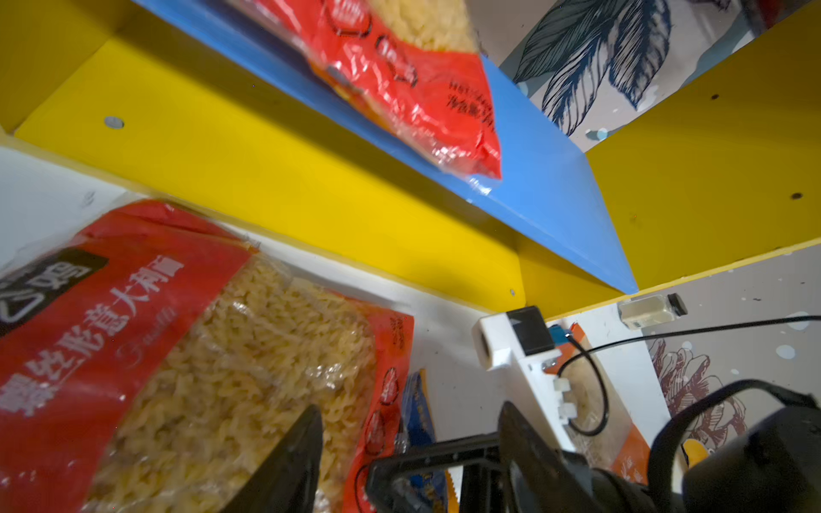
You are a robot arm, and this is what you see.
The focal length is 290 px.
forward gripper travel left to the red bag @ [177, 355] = 3.2 centimeters.
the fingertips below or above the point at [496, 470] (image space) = Above.
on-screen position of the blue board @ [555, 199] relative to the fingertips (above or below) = Above.
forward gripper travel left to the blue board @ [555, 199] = 19.2 centimeters.
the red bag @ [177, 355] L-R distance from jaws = 10.3 centimeters to the left.
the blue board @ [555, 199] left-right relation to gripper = Right.
